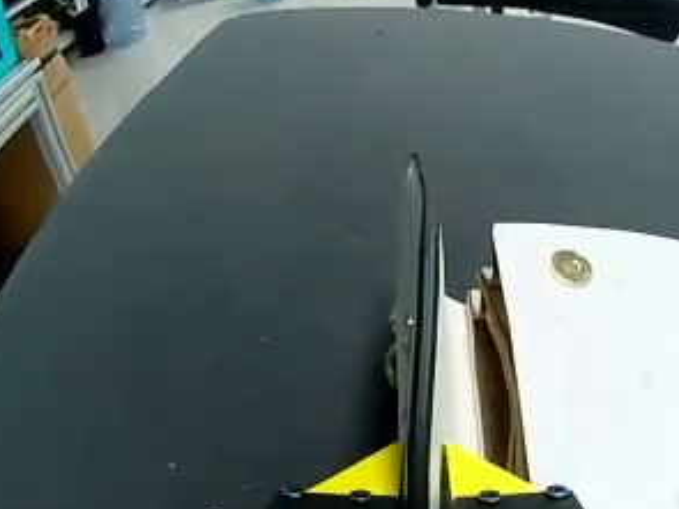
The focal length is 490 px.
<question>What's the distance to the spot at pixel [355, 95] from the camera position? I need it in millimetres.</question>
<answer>Maybe 418 mm.</answer>
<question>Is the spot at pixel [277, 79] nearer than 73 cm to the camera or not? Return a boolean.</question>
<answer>True</answer>
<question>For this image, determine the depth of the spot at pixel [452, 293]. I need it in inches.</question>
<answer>I'd say 10 in.</answer>
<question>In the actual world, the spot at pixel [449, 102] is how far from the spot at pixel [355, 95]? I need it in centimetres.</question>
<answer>Somewhere around 8 cm.</answer>
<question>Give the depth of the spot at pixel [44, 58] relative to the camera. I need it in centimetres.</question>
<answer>I'd estimate 76 cm.</answer>
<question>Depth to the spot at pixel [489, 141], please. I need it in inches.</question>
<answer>14 in.</answer>
